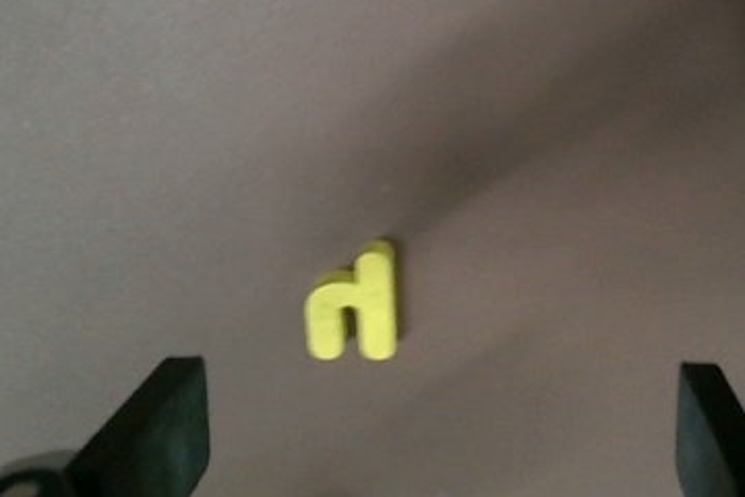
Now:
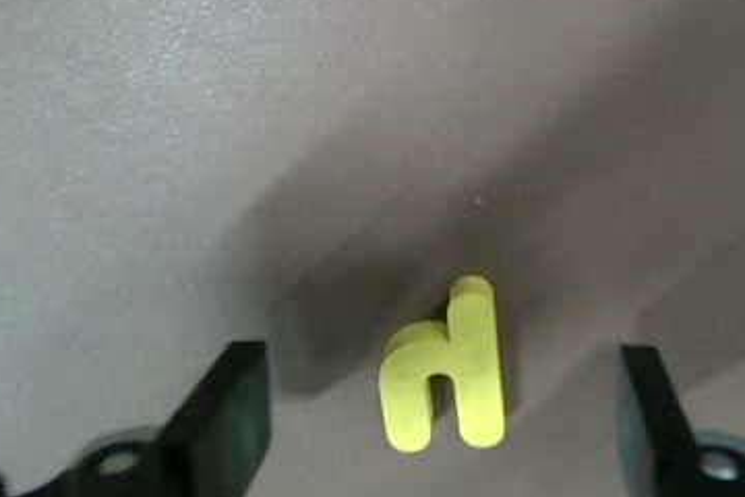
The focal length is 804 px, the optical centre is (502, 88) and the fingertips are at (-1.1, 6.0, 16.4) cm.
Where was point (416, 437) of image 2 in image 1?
[331, 350]
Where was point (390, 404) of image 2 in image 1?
[313, 325]
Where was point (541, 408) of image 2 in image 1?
[423, 335]
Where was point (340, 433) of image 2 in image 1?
[276, 343]
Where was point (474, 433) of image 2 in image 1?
[373, 349]
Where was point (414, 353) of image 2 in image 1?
[333, 290]
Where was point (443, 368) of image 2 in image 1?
[353, 302]
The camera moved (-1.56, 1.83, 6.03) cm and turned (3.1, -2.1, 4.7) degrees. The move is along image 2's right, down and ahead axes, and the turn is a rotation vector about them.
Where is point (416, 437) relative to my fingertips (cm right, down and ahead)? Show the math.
Match in image 1: (331, 350)
Lens distortion: small
With the camera's turn undone = (331, 350) rotated by (-3.1, 2.1, -4.7) degrees = (383, 409)
Parallax in x = 383 - 416 = -33 px
Pixels from centre = 383 - 502 = -119 px
Depth = (focal length · move right - pixels from centre · move ahead) / parallax = (804 · (-1.56) - (-119) · 6.03) / (-33) = (-1254.24 - (-717.57)) / (-33) = -536.67 / (-33) = 16.3 cm
Right of the camera = (x - centre x) · depth / focal length = (416 - 502) · 16.3 / 804 = -1.7 cm
Down from the camera = (y - centre y) · depth / focal length = (437 - 88) · 16.3 / 804 = 7.1 cm
From the fingertips = (right, down, depth) - fingertips = (-1.7, 7.1, 16.3) - (-1.1, 6.0, 16.4) = (-0.6, 1.1, -0.1) cm
Between the fingers? maybe
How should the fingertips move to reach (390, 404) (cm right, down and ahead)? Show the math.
Match in image 1: (313, 325)
Lens distortion: small
With the camera's turn undone = (313, 325) rotated by (-3.1, 2.1, -4.7) degrees = (363, 385)
Parallax in x = 363 - 390 = -27 px
Pixels from centre = 363 - 502 = -139 px
Depth = (focal length · move right - pixels from centre · move ahead) / parallax = (804 · (-1.56) - (-139) · 6.03) / (-27) = (-1254.24 - (-838.17)) / (-27) = -416.07 / (-27) = 15.4 cm
Right of the camera = (x - centre x) · depth / focal length = (390 - 502) · 15.4 / 804 = -2.1 cm
Down from the camera = (y - centre y) · depth / focal length = (404 - 88) · 15.4 / 804 = 6.1 cm
From the fingertips = (right, down, depth) - fingertips = (-2.1, 6.1, 15.4) - (-1.1, 6.0, 16.4) = (-1.0, 0.1, -1.0) cm
Between the fingers? yes
